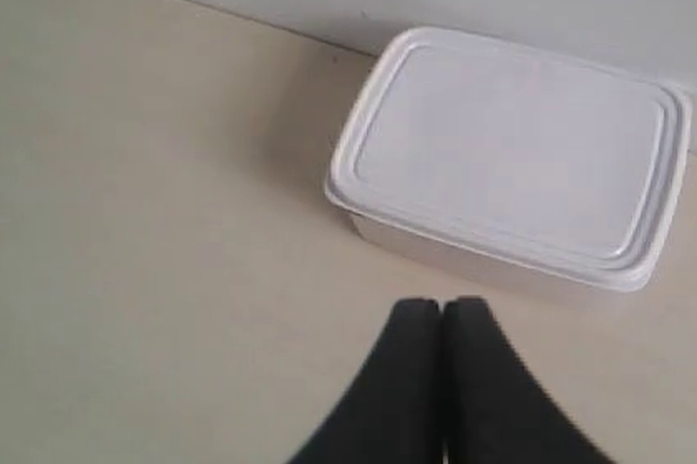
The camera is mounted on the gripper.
### Planning a pinch grasp: is the white container @ [513, 166] narrower than the 10 inches finger gap?
A. Yes
B. No
A. Yes

### How far is the white container @ [513, 166] from me, looking through this camera?
A. 38 inches
B. 180 inches
C. 18 inches
D. 83 inches
C. 18 inches

